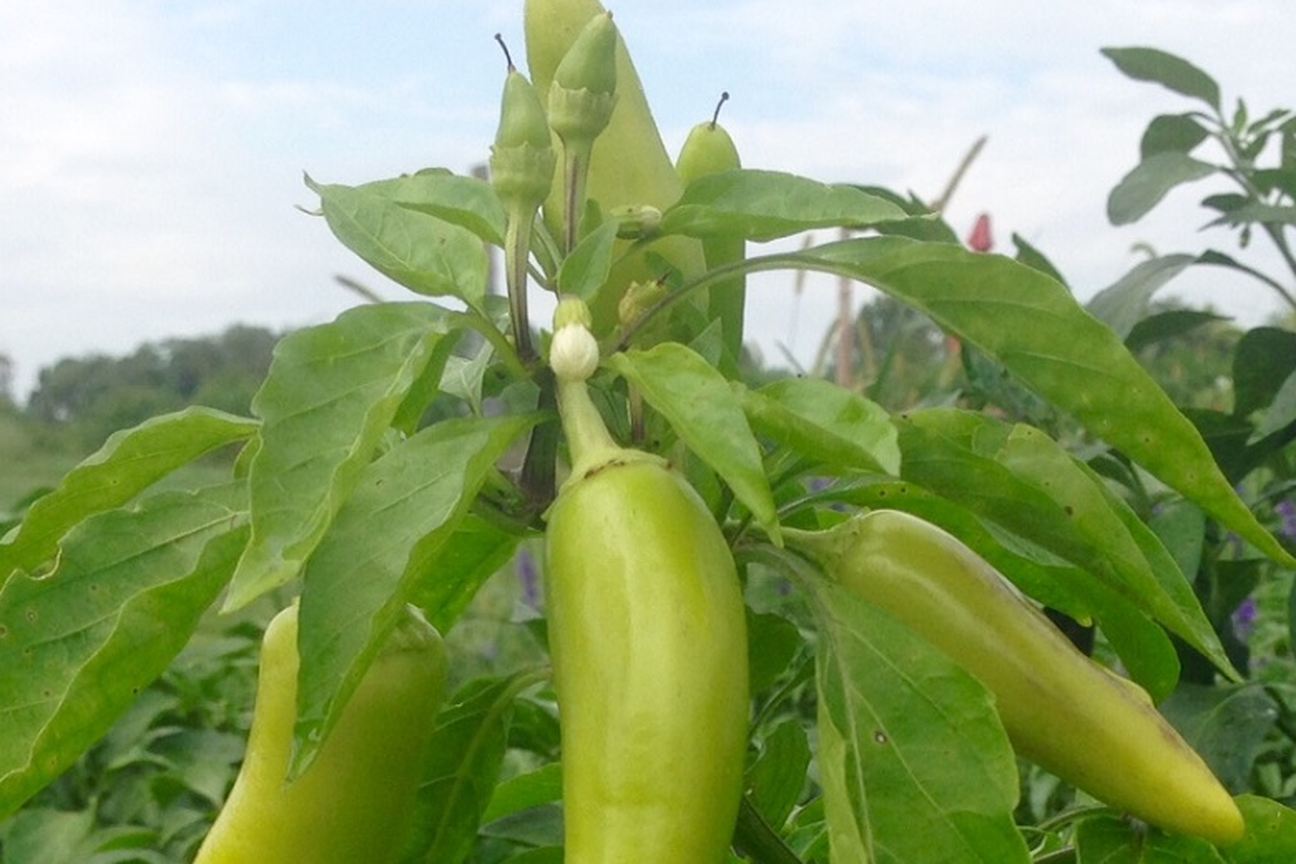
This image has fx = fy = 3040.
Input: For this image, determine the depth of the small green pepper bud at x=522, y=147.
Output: 63.9 cm
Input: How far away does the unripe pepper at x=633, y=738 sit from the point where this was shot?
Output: 56.4 cm
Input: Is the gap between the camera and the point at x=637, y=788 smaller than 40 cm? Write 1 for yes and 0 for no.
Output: 0
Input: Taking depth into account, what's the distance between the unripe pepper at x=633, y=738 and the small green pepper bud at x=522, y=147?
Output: 14.7 cm
